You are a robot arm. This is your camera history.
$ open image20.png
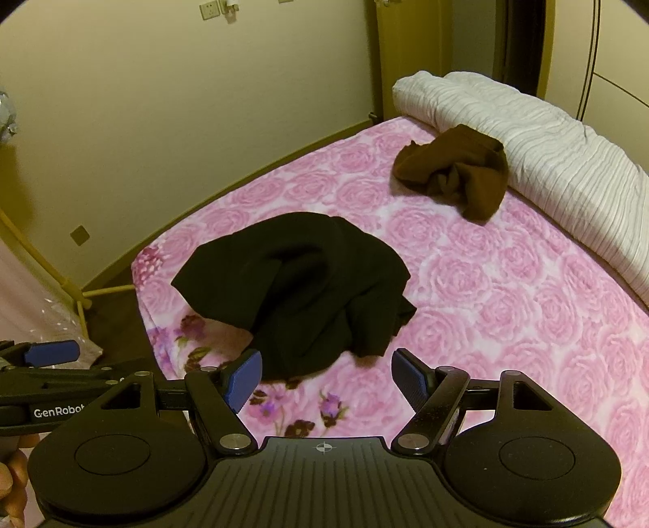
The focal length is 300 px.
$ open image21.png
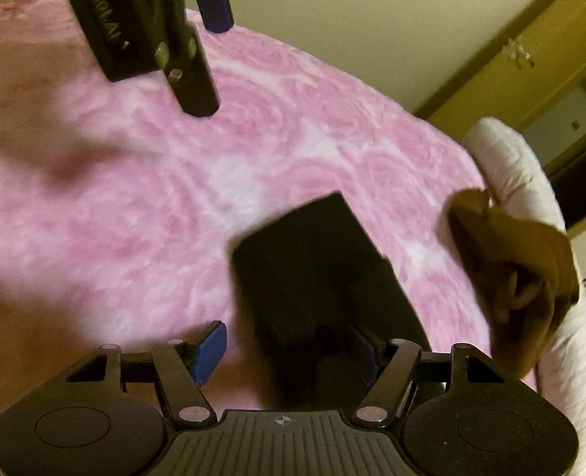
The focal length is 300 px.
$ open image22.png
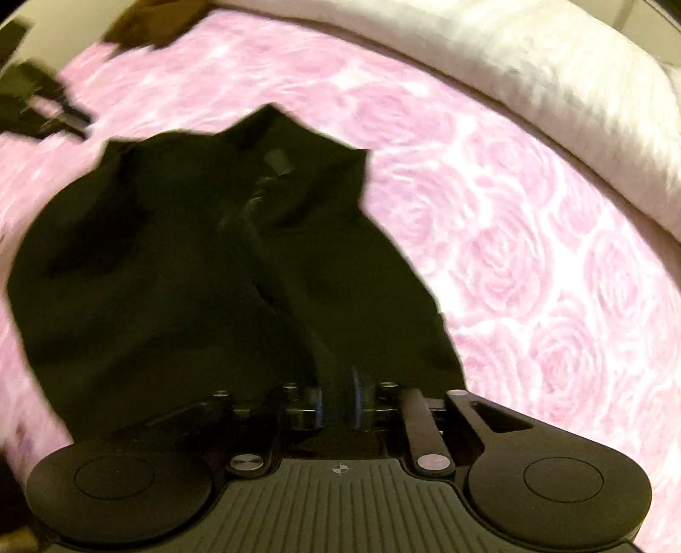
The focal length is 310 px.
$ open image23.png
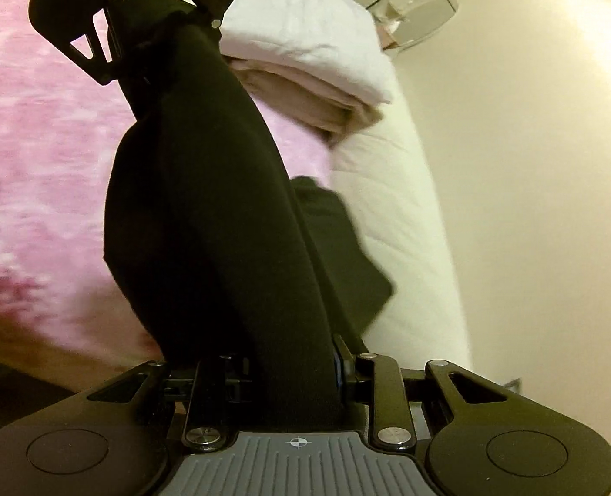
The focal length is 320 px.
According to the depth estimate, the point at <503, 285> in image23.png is 860 mm from the camera.
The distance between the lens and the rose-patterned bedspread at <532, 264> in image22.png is 262 mm.
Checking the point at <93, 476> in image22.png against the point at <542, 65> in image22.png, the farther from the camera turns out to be the point at <542, 65> in image22.png.
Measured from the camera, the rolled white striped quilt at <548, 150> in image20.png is 556 mm away.
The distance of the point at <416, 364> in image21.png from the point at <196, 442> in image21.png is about 64 mm.
